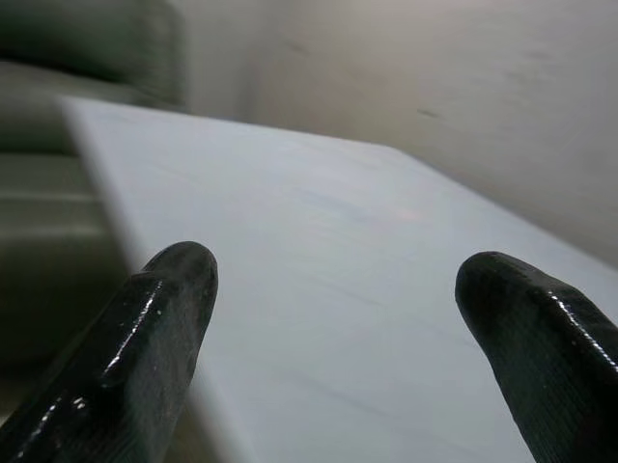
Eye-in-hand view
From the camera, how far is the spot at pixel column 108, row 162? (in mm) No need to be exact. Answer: 464 mm.
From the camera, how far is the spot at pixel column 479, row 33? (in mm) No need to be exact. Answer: 946 mm.
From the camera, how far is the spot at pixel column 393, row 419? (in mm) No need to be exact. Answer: 238 mm.
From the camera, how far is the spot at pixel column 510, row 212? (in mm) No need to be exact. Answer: 857 mm.
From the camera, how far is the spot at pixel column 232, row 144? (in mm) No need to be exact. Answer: 812 mm.
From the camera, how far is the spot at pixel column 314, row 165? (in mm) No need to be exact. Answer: 806 mm.
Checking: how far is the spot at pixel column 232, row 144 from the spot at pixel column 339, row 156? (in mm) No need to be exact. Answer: 226 mm.
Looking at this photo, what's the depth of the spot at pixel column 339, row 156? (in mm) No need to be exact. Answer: 838 mm.
